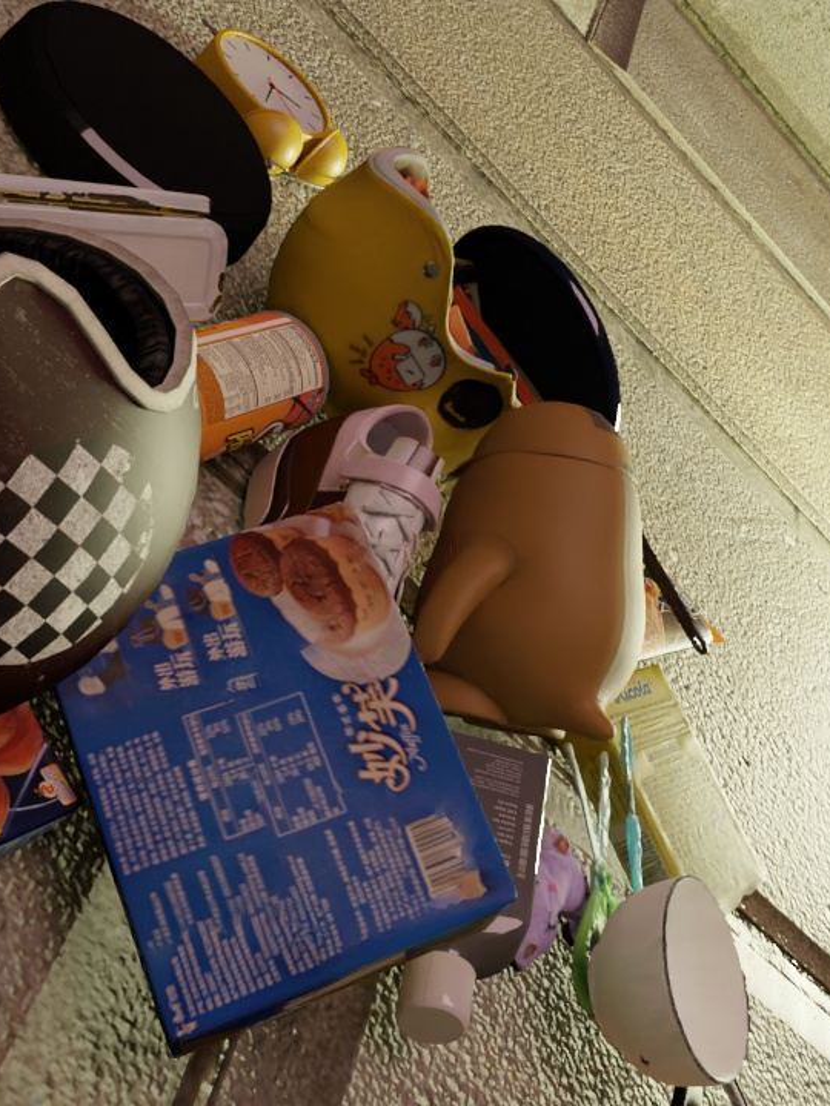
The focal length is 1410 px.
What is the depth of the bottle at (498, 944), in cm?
74.5
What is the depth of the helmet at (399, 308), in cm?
95.0
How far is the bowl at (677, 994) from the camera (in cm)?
79.3
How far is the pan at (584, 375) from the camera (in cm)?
104.4
